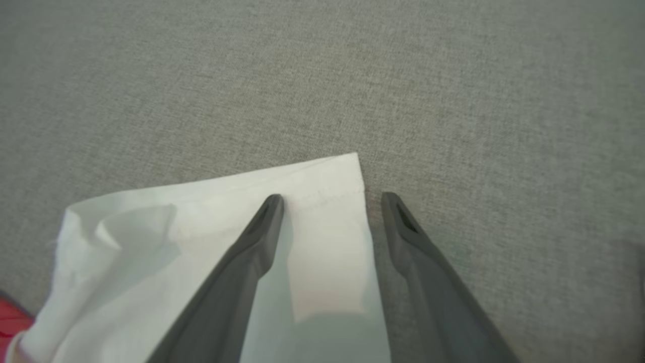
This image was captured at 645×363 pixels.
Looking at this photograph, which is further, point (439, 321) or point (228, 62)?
point (228, 62)

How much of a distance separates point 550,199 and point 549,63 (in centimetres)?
7.0

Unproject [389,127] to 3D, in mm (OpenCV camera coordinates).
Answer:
(31, -24, 112)

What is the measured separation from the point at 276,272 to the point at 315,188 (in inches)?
1.49

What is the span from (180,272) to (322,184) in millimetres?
70

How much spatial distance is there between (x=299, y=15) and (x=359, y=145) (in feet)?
0.302

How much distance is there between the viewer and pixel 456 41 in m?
0.125

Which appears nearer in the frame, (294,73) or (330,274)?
(330,274)

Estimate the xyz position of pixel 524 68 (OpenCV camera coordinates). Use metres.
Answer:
(0.096, -0.053, 0.115)

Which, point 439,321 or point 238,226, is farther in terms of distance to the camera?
point 238,226

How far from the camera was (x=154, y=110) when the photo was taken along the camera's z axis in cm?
13.2

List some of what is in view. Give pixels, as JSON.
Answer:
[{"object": "white sleeve", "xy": [126, 242]}]

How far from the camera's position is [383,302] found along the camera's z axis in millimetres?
91

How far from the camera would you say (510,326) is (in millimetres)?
84

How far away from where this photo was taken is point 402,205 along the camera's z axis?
0.303 ft

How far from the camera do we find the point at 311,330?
0.092 metres

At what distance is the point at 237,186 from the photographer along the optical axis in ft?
0.365

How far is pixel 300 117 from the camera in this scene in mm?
119
